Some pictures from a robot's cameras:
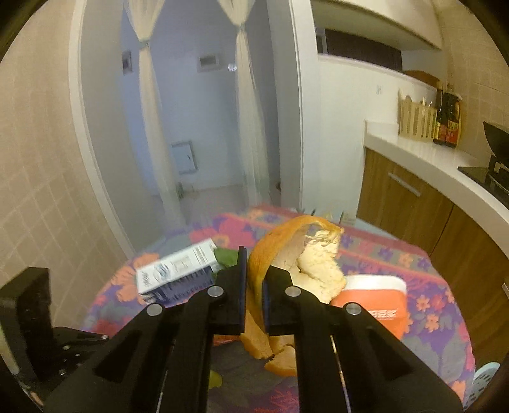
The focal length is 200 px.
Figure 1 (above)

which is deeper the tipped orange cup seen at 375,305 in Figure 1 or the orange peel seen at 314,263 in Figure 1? The tipped orange cup is further away.
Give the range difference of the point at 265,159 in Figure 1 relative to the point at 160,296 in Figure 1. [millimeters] Roughly 726 mm.
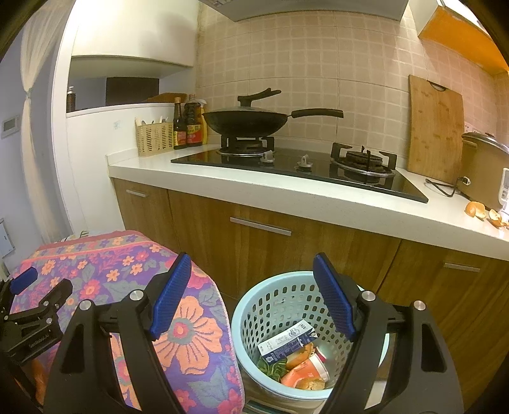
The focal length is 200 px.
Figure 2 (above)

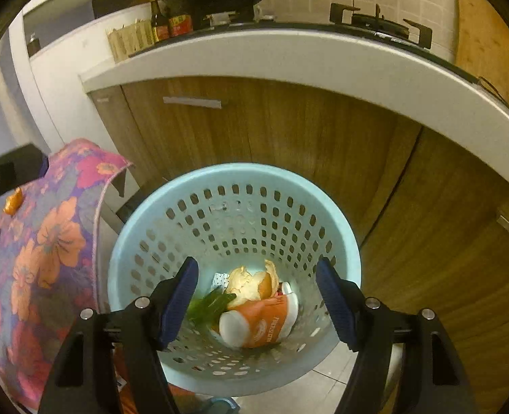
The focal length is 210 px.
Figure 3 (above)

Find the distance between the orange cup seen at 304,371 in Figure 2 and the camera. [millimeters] Estimated at 287 mm.
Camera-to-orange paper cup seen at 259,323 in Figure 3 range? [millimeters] The orange paper cup seen at 259,323 in Figure 3 sits about 278 mm away.
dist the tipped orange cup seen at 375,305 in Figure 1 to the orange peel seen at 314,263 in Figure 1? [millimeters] Around 121 mm, point to point.
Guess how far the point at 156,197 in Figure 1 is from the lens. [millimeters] Roughly 1003 mm.
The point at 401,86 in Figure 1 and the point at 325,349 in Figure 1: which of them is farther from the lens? It would be the point at 401,86 in Figure 1.
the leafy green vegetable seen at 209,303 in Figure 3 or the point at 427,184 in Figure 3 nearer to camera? The closer one is the point at 427,184 in Figure 3.
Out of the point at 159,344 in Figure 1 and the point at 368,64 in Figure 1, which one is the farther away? The point at 368,64 in Figure 1 sits farther back.
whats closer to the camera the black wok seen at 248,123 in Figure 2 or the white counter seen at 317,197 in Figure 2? That would be the white counter.
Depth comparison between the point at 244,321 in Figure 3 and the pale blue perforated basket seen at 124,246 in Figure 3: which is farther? The point at 244,321 in Figure 3 sits farther back.
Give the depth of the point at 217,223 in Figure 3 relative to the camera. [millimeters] Estimated at 344 mm.
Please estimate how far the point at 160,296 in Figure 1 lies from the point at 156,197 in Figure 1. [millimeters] Best guess: 894 mm.
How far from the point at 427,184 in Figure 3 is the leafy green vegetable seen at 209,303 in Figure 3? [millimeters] Estimated: 357 mm.
